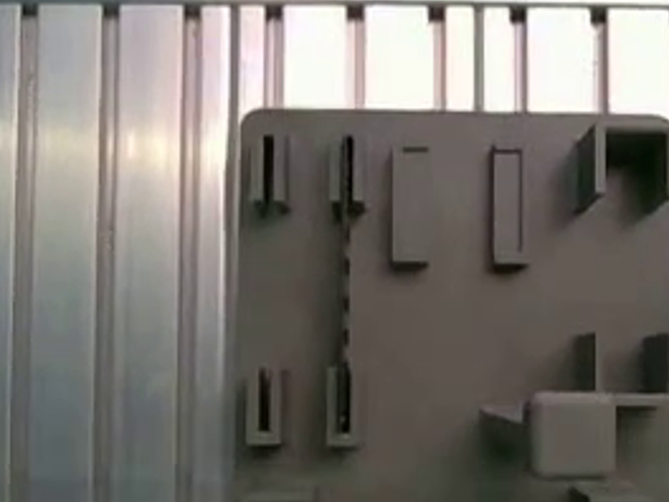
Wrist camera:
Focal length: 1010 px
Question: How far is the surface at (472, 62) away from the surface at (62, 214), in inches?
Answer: 8 in

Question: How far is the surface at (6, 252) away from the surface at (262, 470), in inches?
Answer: 6 in

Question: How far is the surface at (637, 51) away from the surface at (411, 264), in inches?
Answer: 6 in

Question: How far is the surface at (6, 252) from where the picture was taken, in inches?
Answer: 19 in

